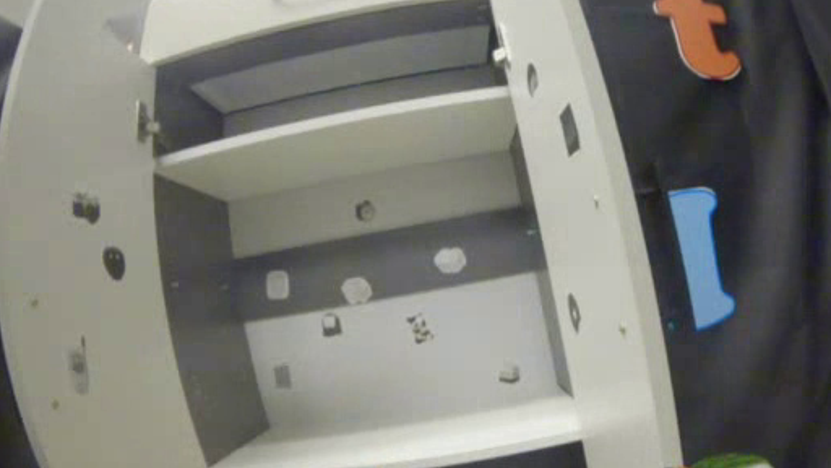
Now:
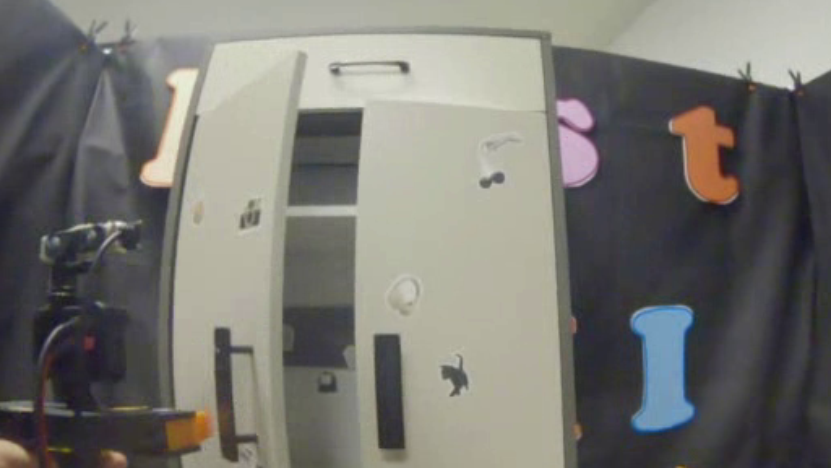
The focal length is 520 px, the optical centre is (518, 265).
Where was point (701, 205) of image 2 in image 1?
[704, 83]
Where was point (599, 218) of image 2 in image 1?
hidden
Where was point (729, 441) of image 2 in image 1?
[777, 334]
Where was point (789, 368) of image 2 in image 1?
[827, 248]
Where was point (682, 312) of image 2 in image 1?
[705, 196]
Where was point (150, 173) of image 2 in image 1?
hidden
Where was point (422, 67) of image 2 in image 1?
out of view
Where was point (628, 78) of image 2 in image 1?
out of view
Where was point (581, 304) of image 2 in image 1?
hidden
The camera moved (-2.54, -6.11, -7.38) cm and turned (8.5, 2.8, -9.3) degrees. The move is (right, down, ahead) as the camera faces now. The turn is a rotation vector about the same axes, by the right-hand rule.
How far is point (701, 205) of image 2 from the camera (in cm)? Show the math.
Match in image 1: (704, 83)
Lens distortion: too large to triangulate
Depth ≈ 115.5 cm
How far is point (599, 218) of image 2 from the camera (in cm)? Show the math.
Match in image 1: hidden, so can't triangulate
Depth ≈ 108.8 cm
